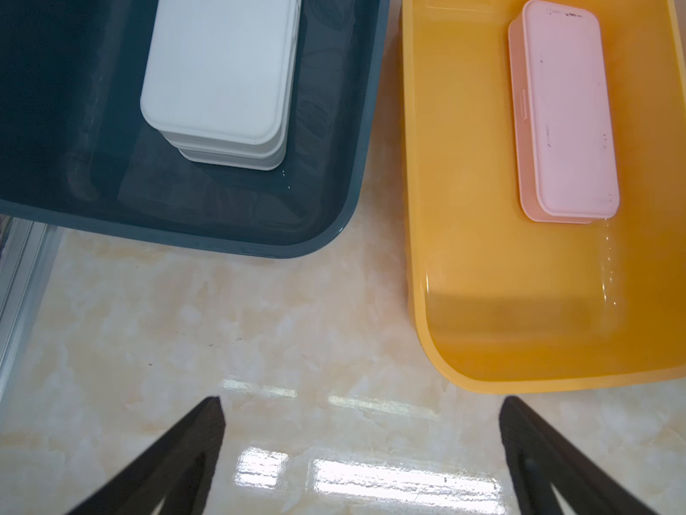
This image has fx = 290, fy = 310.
When you look at this photo, can you tell me which of the two, the spot at pixel 162,358 or the spot at pixel 144,473, is positioned farther away from the camera that took it?
Answer:
Probably the spot at pixel 162,358.
When you look at this photo, can you tell me which of the two, the spot at pixel 290,34 or the spot at pixel 214,181, is positioned farther away from the camera that took it?
Answer:
Probably the spot at pixel 214,181.
How far from the camera would you say the spot at pixel 654,54 is? Measure in inches.
Answer:
It's 9.2 inches away.
I want to know how far the spot at pixel 233,493 is from the camera. Measure in inches.
Answer:
It's 9.4 inches away.
Estimate the camera's range to the spot at pixel 182,184. Measure in inches.
Answer:
10.1 inches from the camera.
For the log: distance between the spot at pixel 654,54 and the spot at pixel 162,358? Measure in inches.
Answer:
My estimate is 19.3 inches.
How far is the spot at pixel 144,473 away from the spot at pixel 290,34? Measure in inches.
Answer:
Estimated: 9.4 inches.
